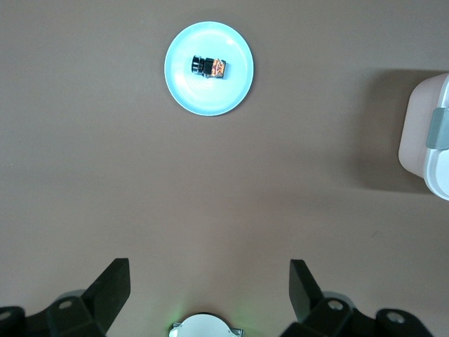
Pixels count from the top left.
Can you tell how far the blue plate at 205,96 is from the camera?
It's about 58.1 cm away.
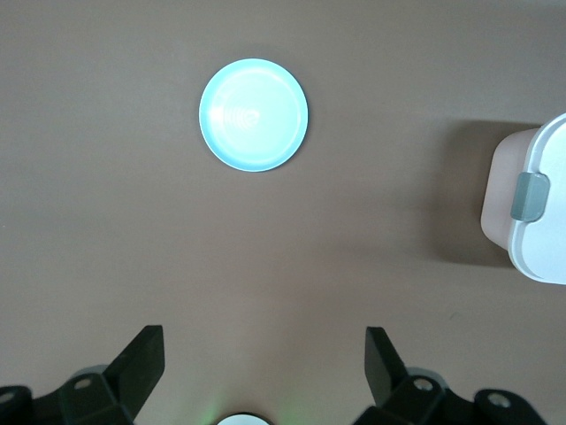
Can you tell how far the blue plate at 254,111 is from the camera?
It's about 58.7 cm away.
